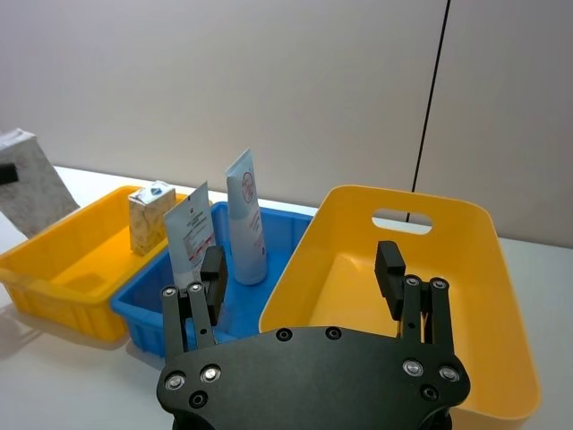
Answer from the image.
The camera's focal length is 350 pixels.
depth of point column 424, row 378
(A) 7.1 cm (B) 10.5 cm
B
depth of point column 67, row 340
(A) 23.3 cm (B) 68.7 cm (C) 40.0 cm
C
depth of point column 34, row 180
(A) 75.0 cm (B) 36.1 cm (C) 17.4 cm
B
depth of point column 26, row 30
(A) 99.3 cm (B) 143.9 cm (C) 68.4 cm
C
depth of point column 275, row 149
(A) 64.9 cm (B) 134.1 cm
A
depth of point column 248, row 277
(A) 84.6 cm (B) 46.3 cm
B
